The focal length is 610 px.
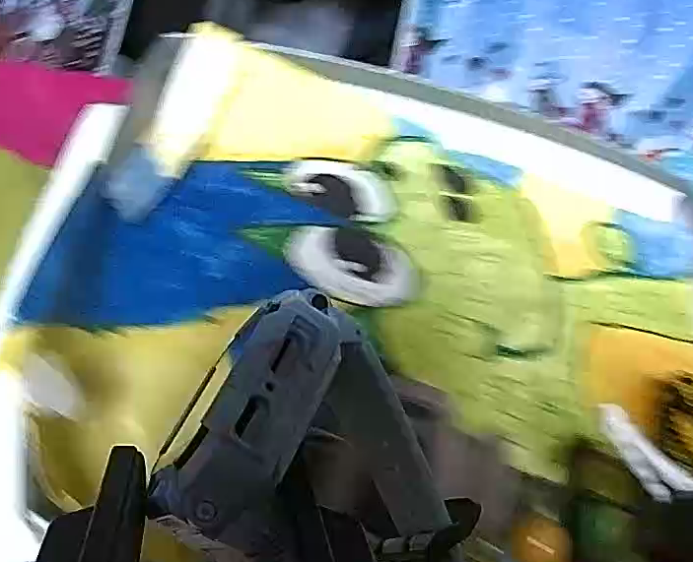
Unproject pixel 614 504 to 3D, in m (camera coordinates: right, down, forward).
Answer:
(0.119, 0.091, 0.228)

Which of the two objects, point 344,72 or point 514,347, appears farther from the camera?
point 344,72

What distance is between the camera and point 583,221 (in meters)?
0.339

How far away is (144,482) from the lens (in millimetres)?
103

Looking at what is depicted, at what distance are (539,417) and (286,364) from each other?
17.0 cm

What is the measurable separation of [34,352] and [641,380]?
0.892 ft

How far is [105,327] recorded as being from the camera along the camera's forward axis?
0.655 feet

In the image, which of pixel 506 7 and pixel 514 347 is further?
pixel 506 7

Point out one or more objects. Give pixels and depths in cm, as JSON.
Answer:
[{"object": "grey watch", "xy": [276, 395], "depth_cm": 10.4}]

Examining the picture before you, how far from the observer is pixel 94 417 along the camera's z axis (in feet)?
0.579

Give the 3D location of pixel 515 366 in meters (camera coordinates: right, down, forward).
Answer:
(0.075, 0.036, 0.258)

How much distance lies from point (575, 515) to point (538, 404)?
2.00 inches

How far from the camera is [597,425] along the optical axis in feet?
0.826

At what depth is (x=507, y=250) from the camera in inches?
11.95

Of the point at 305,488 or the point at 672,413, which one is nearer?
the point at 305,488

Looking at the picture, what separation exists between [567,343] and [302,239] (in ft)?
0.444

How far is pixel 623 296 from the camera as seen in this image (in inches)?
12.31

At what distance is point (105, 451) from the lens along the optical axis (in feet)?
0.573
